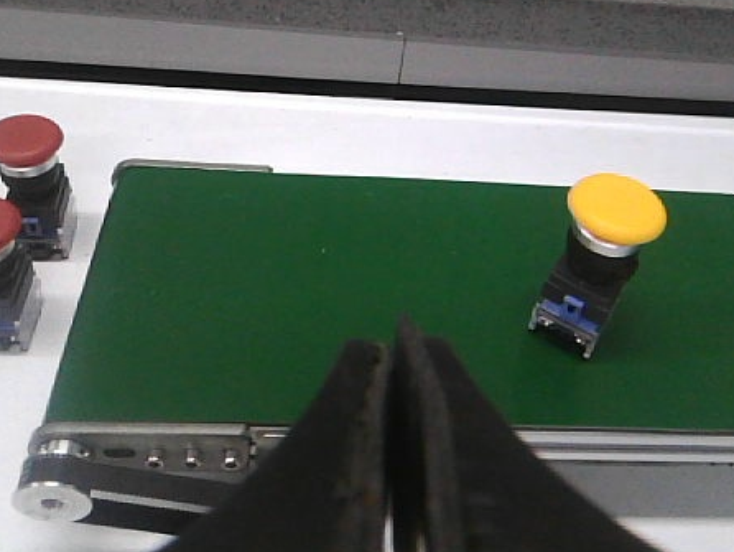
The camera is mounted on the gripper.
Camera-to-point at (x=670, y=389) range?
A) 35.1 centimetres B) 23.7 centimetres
A
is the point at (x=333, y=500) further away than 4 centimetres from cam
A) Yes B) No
A
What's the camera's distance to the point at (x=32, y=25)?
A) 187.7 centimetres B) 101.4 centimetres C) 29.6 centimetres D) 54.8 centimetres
D
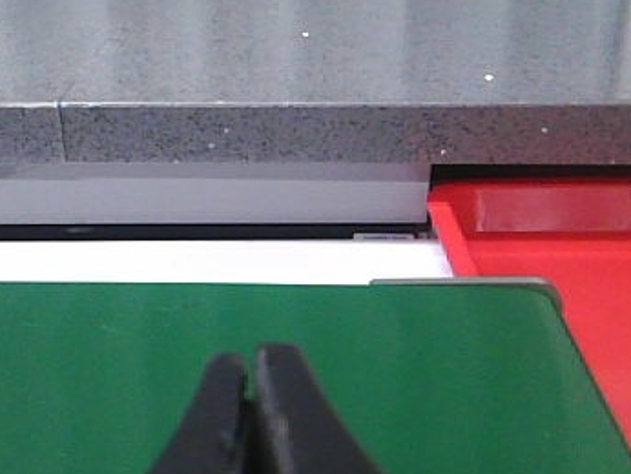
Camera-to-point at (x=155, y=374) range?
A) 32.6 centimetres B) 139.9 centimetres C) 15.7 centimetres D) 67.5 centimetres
A
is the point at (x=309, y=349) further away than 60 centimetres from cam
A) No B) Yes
A
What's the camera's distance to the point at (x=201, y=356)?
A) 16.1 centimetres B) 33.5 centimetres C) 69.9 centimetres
B
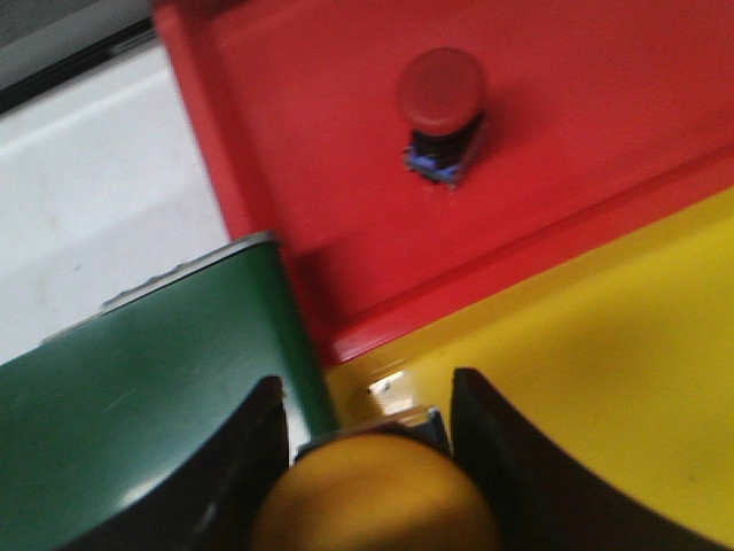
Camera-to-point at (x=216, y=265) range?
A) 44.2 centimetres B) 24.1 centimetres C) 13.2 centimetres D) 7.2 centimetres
B
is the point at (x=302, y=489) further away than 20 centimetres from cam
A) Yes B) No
B
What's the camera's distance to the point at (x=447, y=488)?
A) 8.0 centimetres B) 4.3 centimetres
A
